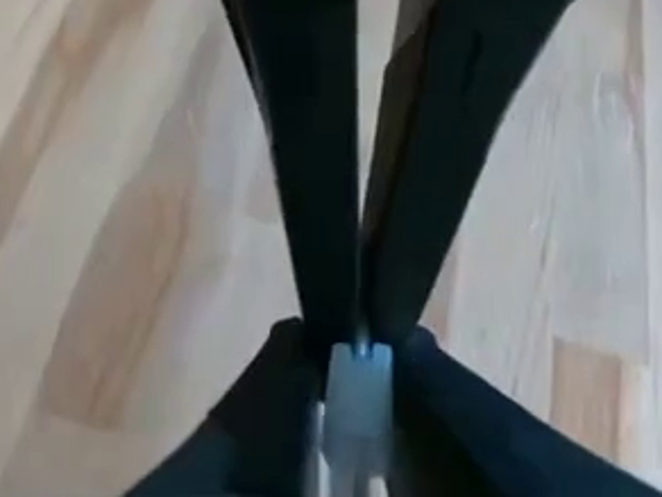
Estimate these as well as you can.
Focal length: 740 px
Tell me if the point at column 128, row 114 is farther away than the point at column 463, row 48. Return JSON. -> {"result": true}
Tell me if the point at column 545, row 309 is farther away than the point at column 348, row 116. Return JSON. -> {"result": true}
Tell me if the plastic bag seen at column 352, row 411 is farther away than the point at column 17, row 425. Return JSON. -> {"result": false}
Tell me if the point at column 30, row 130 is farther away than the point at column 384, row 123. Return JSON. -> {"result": true}
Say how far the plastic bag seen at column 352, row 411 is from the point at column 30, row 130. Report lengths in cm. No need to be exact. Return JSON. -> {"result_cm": 21}
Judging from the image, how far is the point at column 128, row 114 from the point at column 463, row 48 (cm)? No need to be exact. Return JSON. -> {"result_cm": 21}
